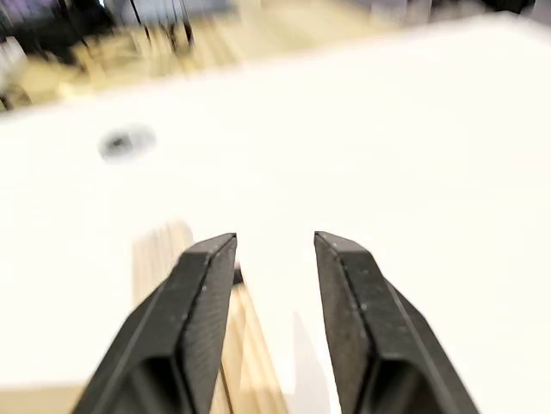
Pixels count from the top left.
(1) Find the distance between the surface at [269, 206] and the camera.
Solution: ~21.8 cm
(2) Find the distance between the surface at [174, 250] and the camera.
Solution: ~19.5 cm
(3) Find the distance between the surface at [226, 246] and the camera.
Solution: ~8.5 cm
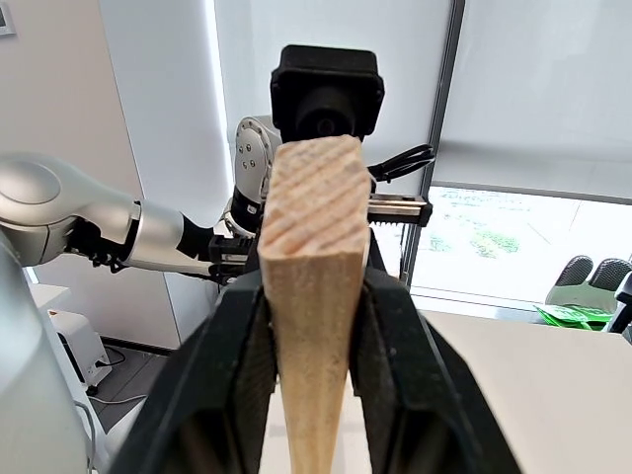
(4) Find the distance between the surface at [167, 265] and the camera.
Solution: ~32.5 cm
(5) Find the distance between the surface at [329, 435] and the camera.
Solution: ~10.7 cm
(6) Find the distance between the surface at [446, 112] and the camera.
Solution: ~125.0 cm
